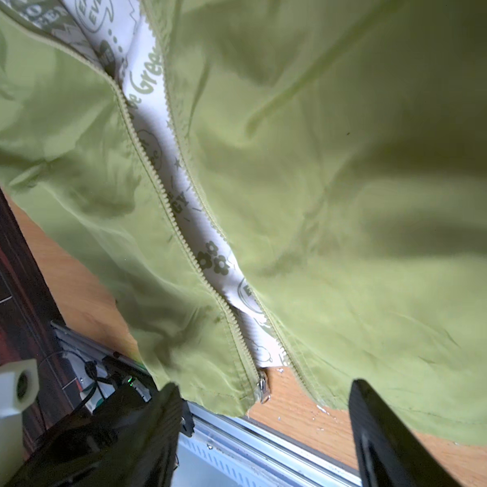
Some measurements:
**If a robot that mixes up left and right were told to grab the one on the left in this view, which of the pale zipper slider at (263, 391) or the zipper teeth at (36, 36) would it grab?**
the pale zipper slider

**Viewed upside down, would the pale zipper slider at (263, 391) look lower in the photo than the zipper teeth at (36, 36)?**
no

**Coming at the pale zipper slider at (263, 391) from the same side as the zipper teeth at (36, 36): is that the left or right in the camera image?**
left

**In OpenGL-style texture coordinates with v = 0 at the bottom of the image, which has the greater v, the zipper teeth at (36, 36) or the pale zipper slider at (263, 391)?**
the zipper teeth

